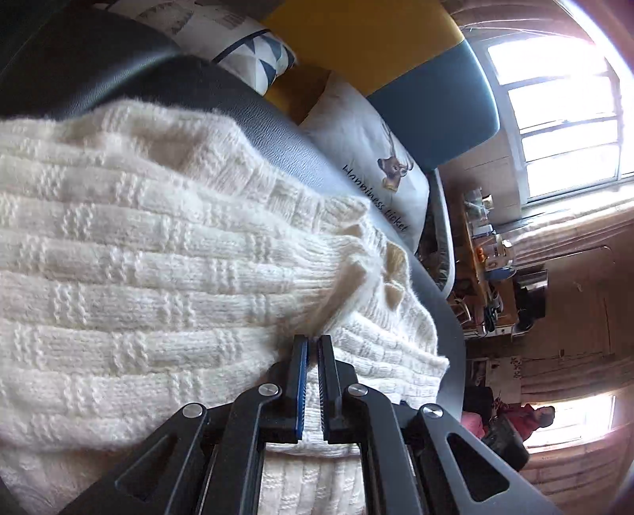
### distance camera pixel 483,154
0.886m

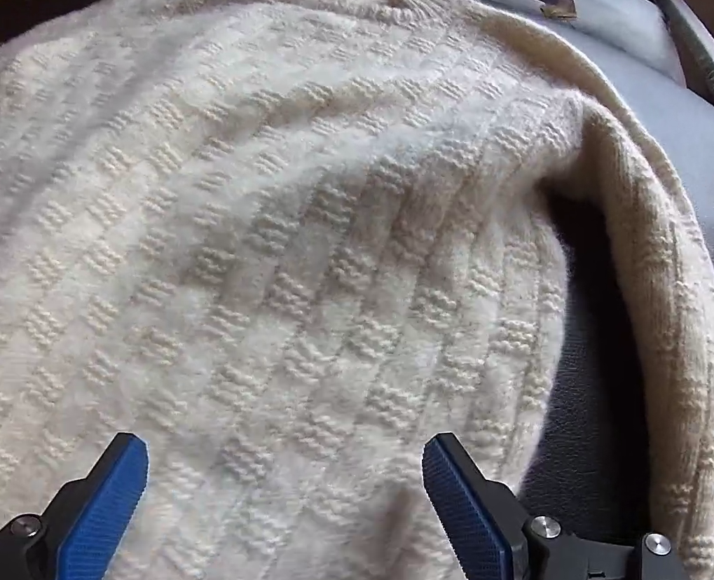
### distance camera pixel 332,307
0.144m

